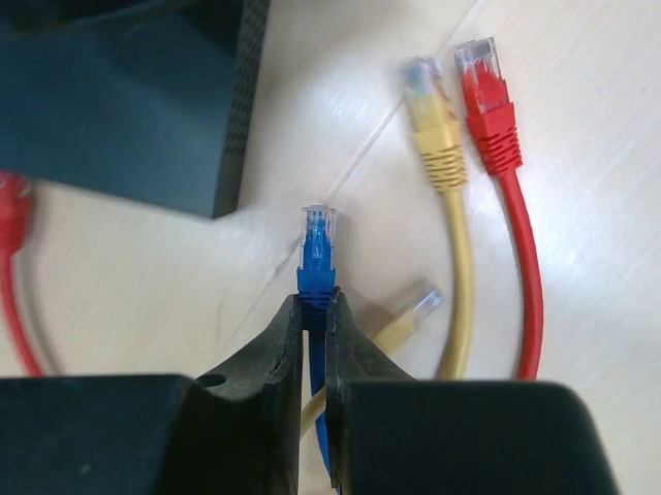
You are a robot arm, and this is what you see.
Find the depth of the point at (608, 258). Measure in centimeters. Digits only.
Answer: 15.1
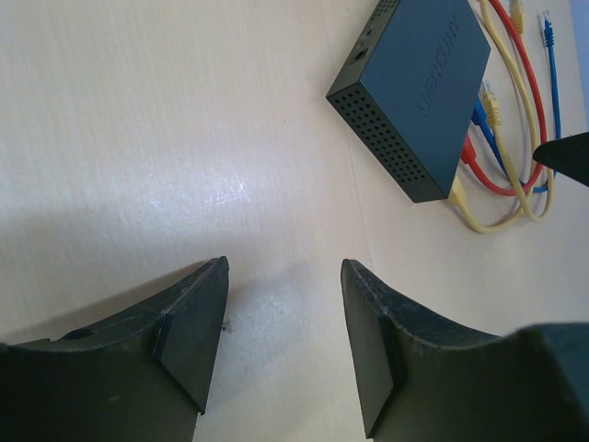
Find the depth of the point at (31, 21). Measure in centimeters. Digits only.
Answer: 11.8
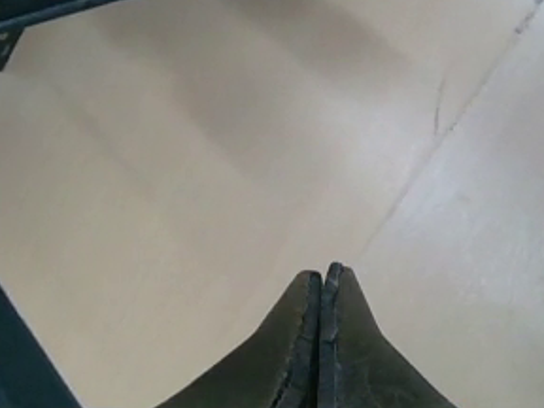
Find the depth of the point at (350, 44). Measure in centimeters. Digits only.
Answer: 25.5
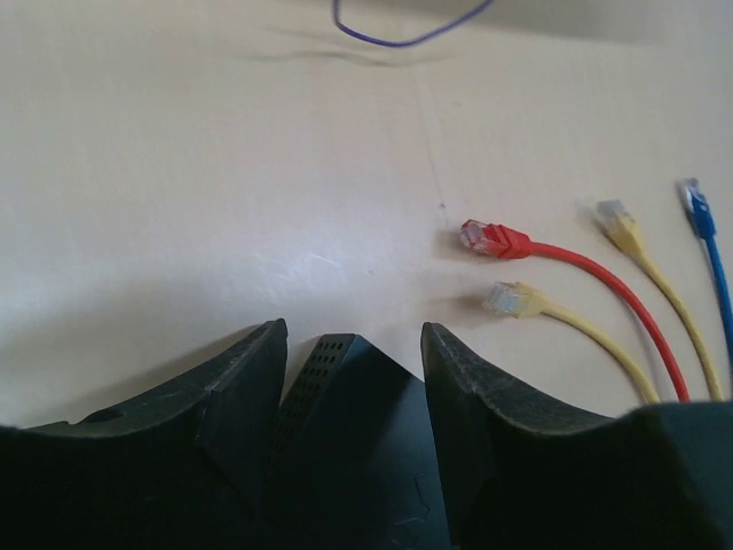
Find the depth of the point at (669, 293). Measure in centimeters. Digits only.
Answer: 28.5
